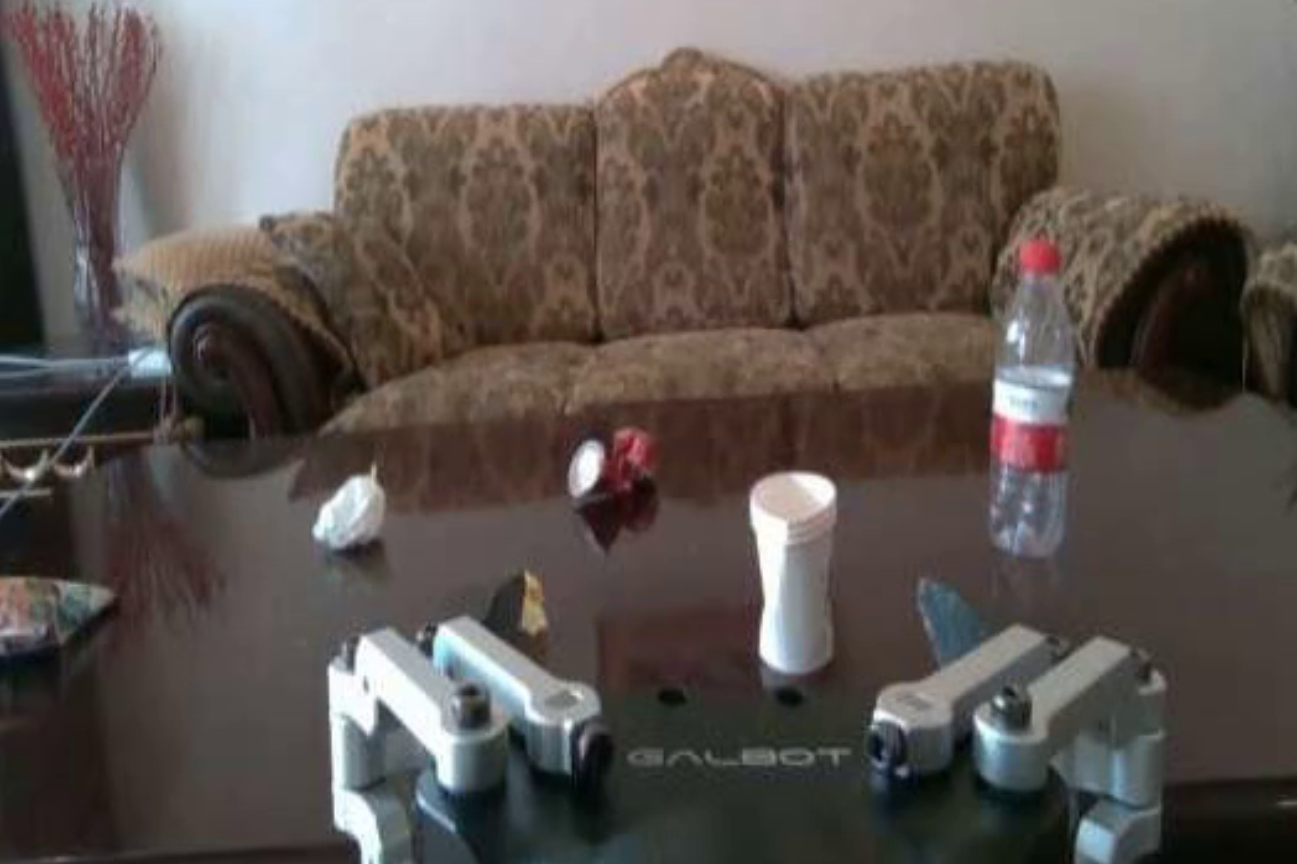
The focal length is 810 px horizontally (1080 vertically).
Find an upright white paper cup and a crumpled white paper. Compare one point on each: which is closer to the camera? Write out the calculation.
Upright white paper cup: at (793, 573), depth ≈ 54.5 cm
Crumpled white paper: at (347, 513), depth ≈ 81.1 cm
Compare the depths: 54.5 < 81.1
Closer: upright white paper cup
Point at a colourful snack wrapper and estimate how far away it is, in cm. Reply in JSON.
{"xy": [21, 612], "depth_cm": 66.0}
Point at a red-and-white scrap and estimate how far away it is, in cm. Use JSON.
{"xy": [610, 461], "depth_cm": 89.7}
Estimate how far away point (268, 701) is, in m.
0.578
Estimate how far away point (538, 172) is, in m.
2.231
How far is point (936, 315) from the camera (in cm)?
207.1
